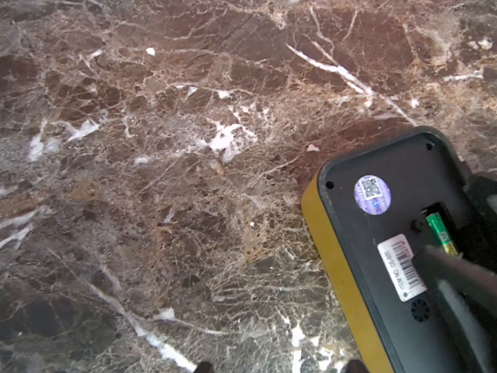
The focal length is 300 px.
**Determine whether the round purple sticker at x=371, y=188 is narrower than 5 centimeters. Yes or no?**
Yes.

